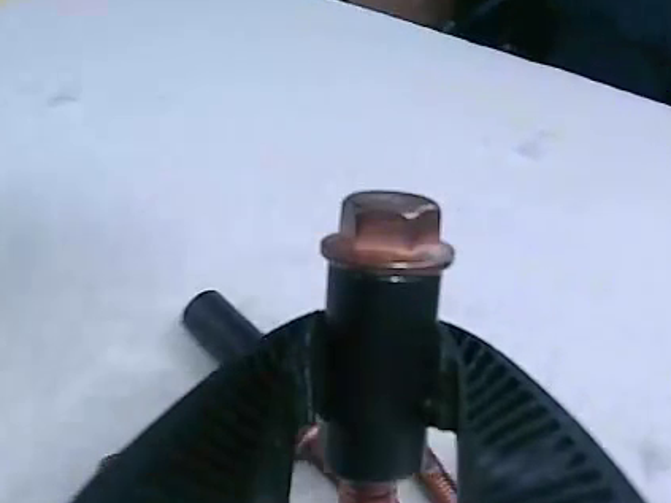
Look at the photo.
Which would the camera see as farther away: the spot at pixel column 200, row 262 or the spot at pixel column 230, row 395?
That would be the spot at pixel column 200, row 262.

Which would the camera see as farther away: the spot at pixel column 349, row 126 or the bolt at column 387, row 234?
That would be the spot at pixel column 349, row 126.

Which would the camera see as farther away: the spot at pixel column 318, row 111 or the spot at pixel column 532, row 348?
That would be the spot at pixel column 318, row 111.

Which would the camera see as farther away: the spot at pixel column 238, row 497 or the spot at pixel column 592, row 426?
That would be the spot at pixel column 592, row 426.

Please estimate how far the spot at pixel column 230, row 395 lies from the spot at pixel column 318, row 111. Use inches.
About 11.2 in, straight-line.

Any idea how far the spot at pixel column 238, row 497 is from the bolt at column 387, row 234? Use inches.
~1.8 in

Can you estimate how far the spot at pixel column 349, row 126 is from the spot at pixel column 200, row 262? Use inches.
Best guess: 4.7 in.

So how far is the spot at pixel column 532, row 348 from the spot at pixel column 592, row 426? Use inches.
The distance is about 1.4 in.

